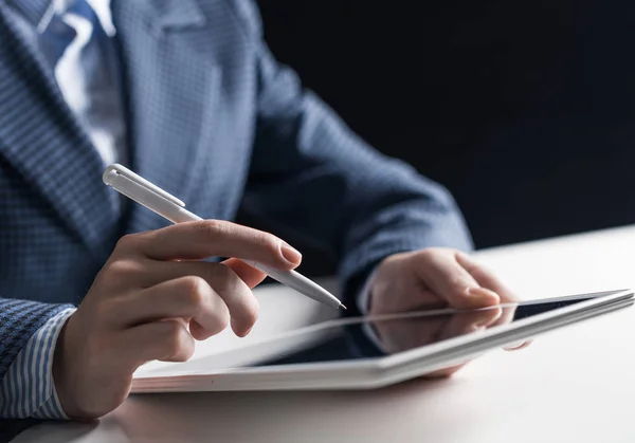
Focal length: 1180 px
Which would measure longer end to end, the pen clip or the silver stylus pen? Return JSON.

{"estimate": "silver stylus pen"}

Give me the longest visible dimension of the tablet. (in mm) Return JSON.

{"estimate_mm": 232}

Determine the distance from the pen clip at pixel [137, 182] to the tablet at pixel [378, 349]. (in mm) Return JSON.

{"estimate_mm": 149}

